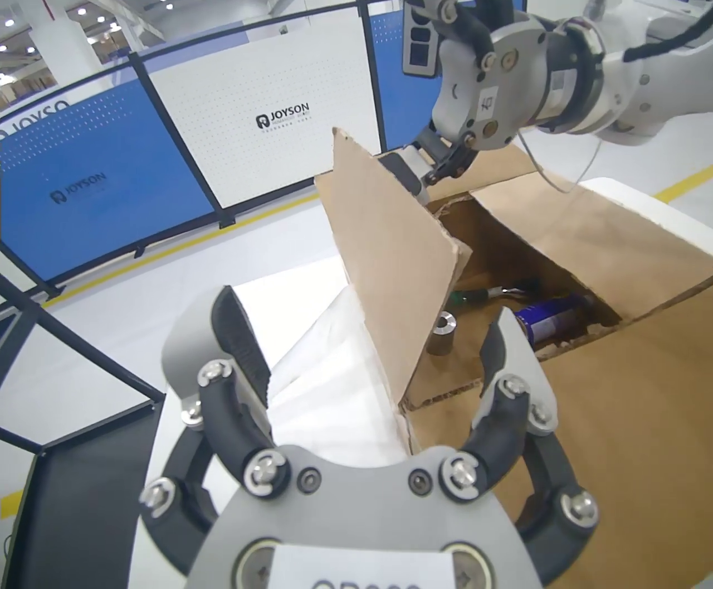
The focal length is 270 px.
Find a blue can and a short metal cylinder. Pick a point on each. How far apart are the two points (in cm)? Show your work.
Blue can: pixel (547, 321), depth ~ 31.6 cm
Short metal cylinder: pixel (443, 334), depth ~ 32.6 cm
Offset in the image plane ~ 12.6 cm
Depth offset = 32.6 - 31.6 = 1.0 cm
Straight-line distance = sqrt(offset in the image plane**2 + depth offset**2) = sqrt(12.6**2 + 1.0**2) = 12.6 cm
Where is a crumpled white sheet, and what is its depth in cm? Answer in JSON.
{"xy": [328, 379], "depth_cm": 37.3}
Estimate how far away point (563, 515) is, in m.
0.056
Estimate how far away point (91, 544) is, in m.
0.448
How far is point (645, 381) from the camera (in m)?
0.147
